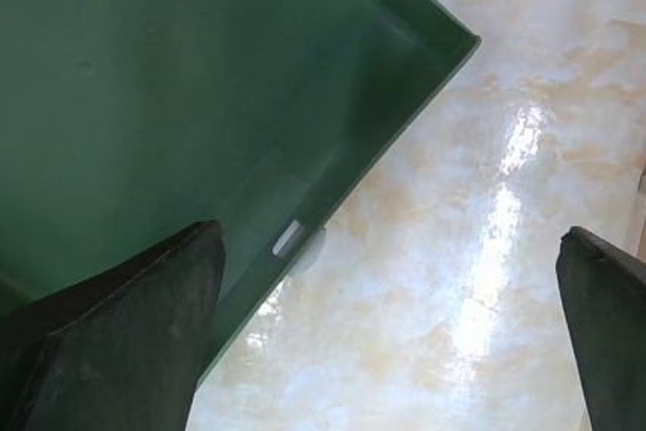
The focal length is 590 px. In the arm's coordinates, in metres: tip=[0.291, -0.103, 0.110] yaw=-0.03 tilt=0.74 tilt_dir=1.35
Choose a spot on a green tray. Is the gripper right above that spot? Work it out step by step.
Green tray: pixel (149, 44)
Spot straight below the gripper: (349, 179)
Gap right in the image ≈ -0.075 m
Gap up in the image ≈ 0.055 m
Image right, in the arm's axes = (cos(yaw), sin(yaw)) = (cos(-0.03), sin(-0.03)) = (1.000, -0.030)
Image up, in the arm's axes = (-sin(yaw), cos(yaw)) = (0.030, 1.000)
Move = gap right × image right + gap up × image up = -0.075 × (1.000, -0.030) + 0.055 × (0.030, 1.000) = (-0.073, 0.057) m
Target = tip + move = (0.291, -0.103) + (-0.073, 0.057) = (0.218, -0.046) m
Length of the move = √((-0.073)² + 0.057²) = 0.093 m
Lined up (within 0.02 m)? 0.093 ≥ 0.02, so no
